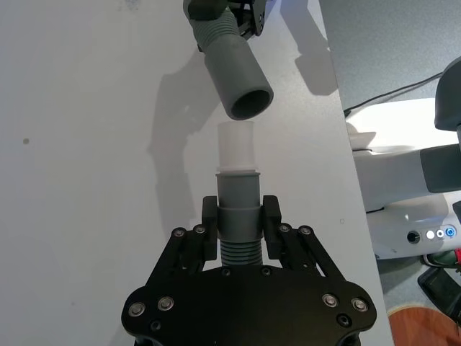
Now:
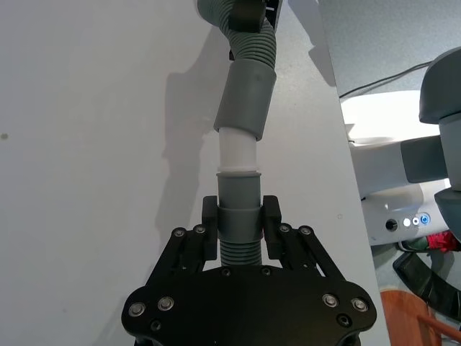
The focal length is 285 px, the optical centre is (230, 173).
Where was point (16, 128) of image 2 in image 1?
[36, 133]
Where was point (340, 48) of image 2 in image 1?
[359, 57]
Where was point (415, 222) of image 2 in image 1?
[439, 234]
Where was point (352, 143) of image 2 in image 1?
[369, 151]
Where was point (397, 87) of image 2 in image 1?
[419, 95]
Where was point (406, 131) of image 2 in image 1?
[427, 140]
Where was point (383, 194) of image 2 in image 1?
[403, 204]
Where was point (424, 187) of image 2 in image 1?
[448, 197]
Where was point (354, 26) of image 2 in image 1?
[373, 34]
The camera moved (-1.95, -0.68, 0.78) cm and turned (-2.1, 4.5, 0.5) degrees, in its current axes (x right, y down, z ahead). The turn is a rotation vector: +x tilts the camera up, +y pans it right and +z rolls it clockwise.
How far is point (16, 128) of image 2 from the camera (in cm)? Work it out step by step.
In image 1: (36, 133)
Lens distortion: small
Without the rotation = (36, 133) rotated by (2.1, -4.5, -0.5) degrees = (0, 121)
Disparity in x = 0 - 16 = -16 px
Pixels from centre = 0 - 230 = -230 px
Depth = (focal length · move right - pixels from centre · move ahead) / disparity = (285 · (-1.95) - (-230) · 0.78) / (-16) = (-555.75 - (-179.4)) / (-16) = -376.35 / (-16) = 23.5 cm
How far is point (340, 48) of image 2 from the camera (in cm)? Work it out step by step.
In image 1: (359, 57)
Lens distortion: small
Without the rotation = (359, 57) rotated by (2.1, -4.5, -0.5) degrees = (334, 48)
Disparity in x = 334 - 340 = -6 px, too small to triangulate
Estimated depth ≈ 109.9 cm
